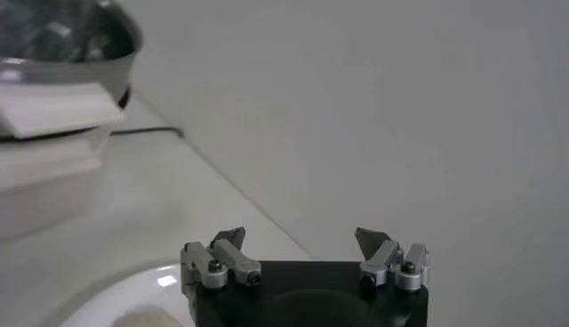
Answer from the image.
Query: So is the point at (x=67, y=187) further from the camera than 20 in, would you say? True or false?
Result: false
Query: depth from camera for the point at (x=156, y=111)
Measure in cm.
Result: 52.2 cm
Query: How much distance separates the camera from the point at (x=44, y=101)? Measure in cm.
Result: 19.3 cm
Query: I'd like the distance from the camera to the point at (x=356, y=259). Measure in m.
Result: 0.473 m
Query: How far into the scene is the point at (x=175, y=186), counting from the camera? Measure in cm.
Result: 44.5 cm
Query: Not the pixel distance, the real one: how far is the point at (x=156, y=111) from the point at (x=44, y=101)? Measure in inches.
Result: 13.4 in
